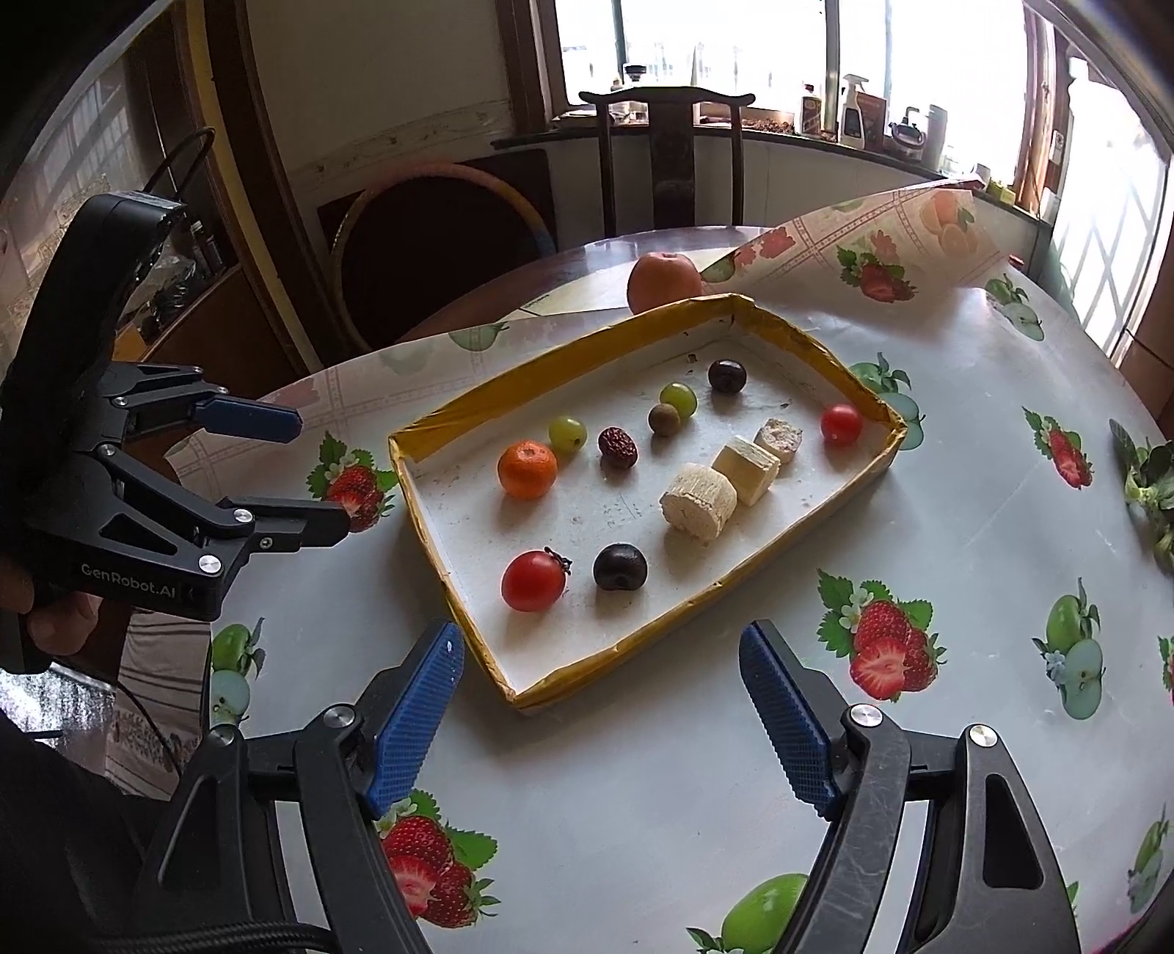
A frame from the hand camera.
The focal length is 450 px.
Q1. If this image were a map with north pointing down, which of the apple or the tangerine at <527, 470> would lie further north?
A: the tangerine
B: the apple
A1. A

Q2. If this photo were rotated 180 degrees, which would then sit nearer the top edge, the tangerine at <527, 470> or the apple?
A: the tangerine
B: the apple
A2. A

